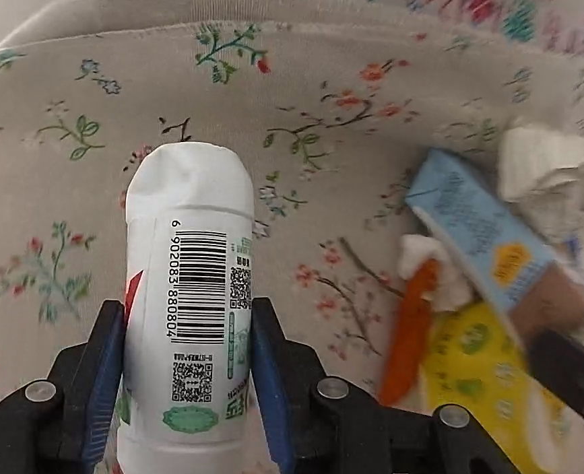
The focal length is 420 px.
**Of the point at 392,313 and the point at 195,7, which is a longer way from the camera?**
point at 392,313

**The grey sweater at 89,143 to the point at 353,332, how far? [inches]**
not found

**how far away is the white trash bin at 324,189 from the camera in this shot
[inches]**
not visible

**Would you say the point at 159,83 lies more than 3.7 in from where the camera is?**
yes

